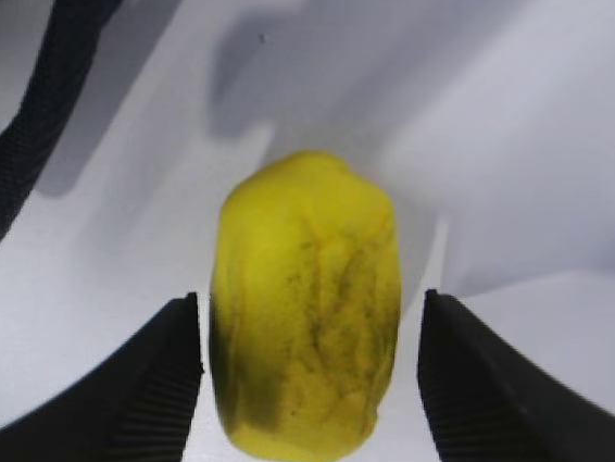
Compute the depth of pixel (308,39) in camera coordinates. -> I'd say 14.6 cm.
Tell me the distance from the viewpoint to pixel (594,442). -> 6.7 cm.
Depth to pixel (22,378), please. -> Roughly 16.8 cm.
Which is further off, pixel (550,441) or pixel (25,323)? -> Pixel (25,323) is deeper.
